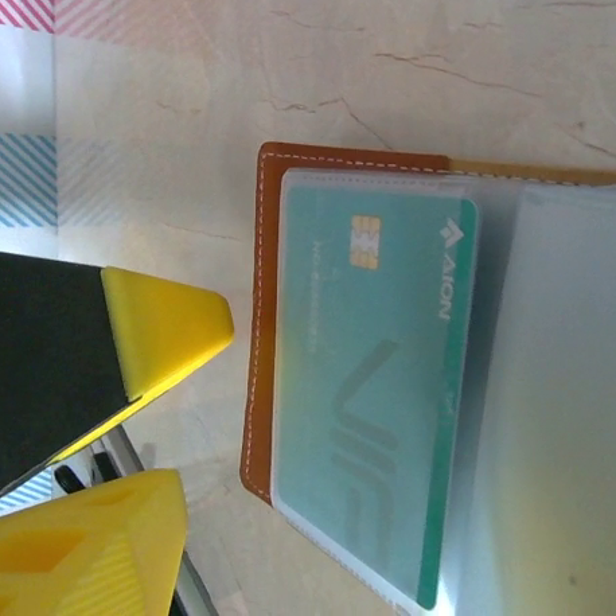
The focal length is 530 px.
Prompt: Where does the teal-green credit card seen at 375,246 sit laterally compared with the fingertips in cm? Answer in JSON. Count right as positive.
Response: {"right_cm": 0.7}

Prompt: Work out whether, in its camera frame, the gripper shifts up or down to point straight at the teal-green credit card seen at 375,246. Answer in JSON.
Response: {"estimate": "up"}

Prompt: What's the forward offset of the teal-green credit card seen at 375,246 from the fingertips along the tool axis in cm? Answer in JSON.
Response: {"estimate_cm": 3.4}

